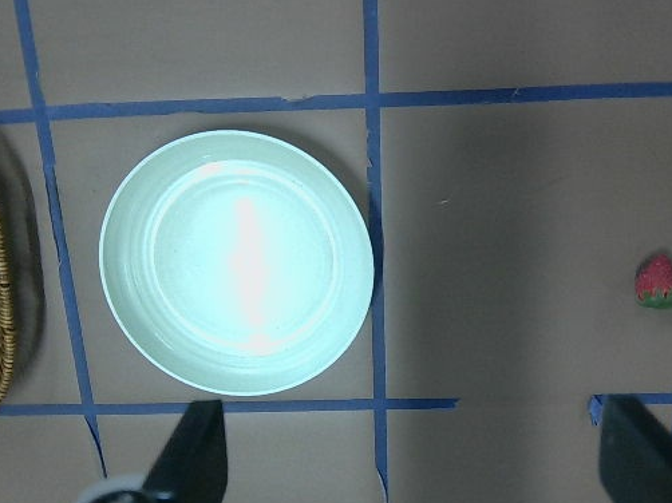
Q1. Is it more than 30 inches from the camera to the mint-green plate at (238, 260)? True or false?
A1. False.

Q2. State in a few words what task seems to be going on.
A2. Possibly tabletop pick-and-place; not certain

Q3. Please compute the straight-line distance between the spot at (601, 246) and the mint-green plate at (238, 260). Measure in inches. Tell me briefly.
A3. Around 10.6 inches, point to point.

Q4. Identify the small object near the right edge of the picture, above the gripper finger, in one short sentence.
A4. It looks like a red strawberry with a green base.

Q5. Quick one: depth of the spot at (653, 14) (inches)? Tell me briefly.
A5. The spot at (653, 14) sits about 16.2 inches away.

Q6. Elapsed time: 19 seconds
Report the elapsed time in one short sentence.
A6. The elapsed time is 19 seconds.

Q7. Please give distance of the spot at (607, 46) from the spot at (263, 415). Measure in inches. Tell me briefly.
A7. It's about 14.9 inches.

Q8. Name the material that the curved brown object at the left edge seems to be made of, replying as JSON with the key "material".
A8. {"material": "wicker"}

